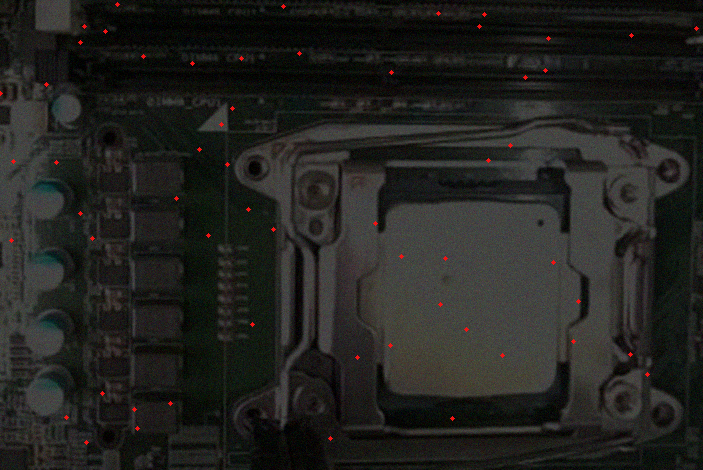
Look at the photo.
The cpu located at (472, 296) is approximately 4.1 centimetres in width.
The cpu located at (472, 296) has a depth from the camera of 17.2 centimetres.
